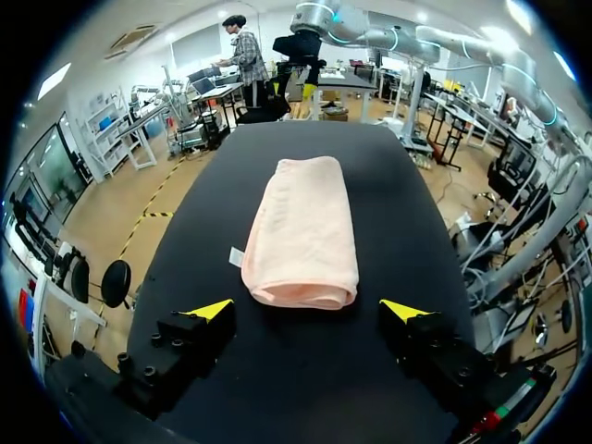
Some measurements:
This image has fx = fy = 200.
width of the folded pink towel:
8 inches
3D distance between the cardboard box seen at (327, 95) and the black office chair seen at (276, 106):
62 inches
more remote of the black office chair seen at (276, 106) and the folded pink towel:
The black office chair
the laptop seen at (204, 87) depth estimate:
62 inches
